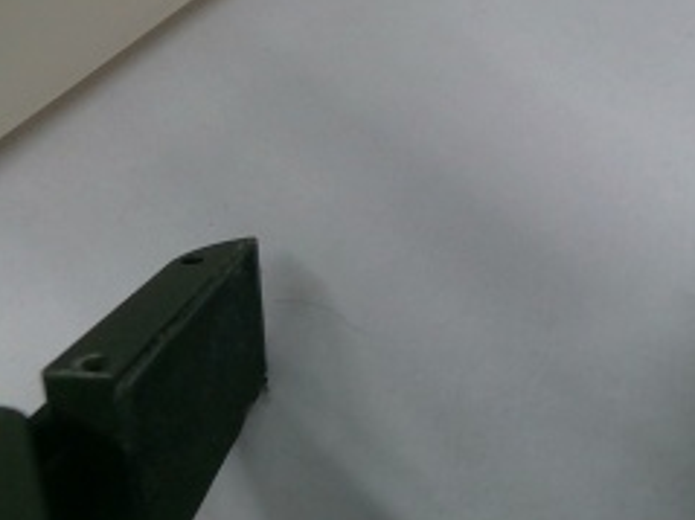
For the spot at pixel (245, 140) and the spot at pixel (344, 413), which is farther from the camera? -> The spot at pixel (245, 140) is deeper.
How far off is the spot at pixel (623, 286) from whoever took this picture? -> 113 mm, roughly.
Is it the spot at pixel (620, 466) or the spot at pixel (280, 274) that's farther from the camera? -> The more distant is the spot at pixel (280, 274).
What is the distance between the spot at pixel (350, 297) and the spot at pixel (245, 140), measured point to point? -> I get 43 mm.
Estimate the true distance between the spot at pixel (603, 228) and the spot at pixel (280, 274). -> It comes to 63 mm.
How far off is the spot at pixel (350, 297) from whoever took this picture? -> Its depth is about 122 mm.
